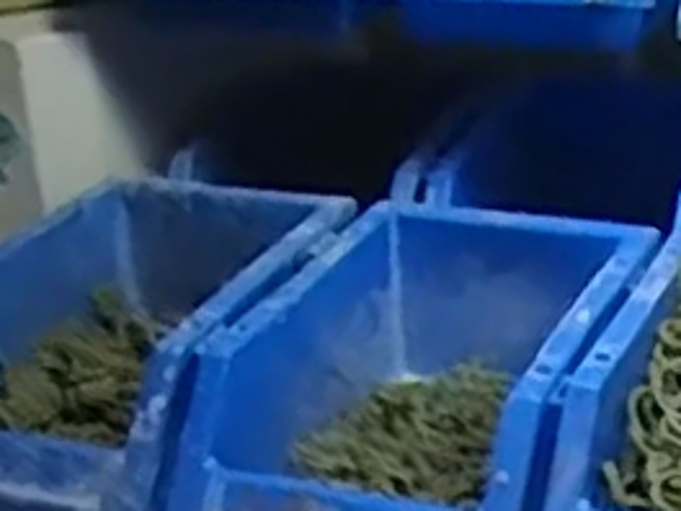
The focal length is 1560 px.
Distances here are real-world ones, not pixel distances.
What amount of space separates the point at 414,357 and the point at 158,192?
134mm

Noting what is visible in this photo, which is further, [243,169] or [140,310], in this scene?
[243,169]

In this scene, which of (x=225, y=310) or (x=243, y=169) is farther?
(x=243, y=169)

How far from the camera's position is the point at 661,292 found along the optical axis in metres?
0.549

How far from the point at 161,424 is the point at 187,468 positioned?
0.075 ft

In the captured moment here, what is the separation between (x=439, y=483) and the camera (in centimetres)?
55.4

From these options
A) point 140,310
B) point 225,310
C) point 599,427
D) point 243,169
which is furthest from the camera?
point 243,169

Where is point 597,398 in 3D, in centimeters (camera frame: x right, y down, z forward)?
(8.2, 4.6, 49.4)

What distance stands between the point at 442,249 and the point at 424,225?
0.012 meters

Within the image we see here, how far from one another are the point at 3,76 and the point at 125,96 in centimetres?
5.8

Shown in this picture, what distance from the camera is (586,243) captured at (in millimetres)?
635

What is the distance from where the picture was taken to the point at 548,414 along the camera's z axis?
0.488m

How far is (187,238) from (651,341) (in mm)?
237

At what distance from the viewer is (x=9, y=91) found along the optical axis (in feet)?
2.334

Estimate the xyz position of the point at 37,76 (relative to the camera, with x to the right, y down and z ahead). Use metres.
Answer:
(-0.131, -0.078, 0.700)

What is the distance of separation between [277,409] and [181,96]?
25.5 centimetres

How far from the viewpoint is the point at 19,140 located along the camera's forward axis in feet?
2.317

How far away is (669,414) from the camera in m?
0.514

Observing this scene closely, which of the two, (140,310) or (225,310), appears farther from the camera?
(140,310)

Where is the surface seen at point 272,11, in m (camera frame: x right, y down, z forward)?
(-0.034, -0.123, 0.797)

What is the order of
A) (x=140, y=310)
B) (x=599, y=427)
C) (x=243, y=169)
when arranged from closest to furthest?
(x=599, y=427) → (x=140, y=310) → (x=243, y=169)

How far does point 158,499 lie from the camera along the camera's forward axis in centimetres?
53.1

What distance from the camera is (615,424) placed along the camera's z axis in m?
0.500
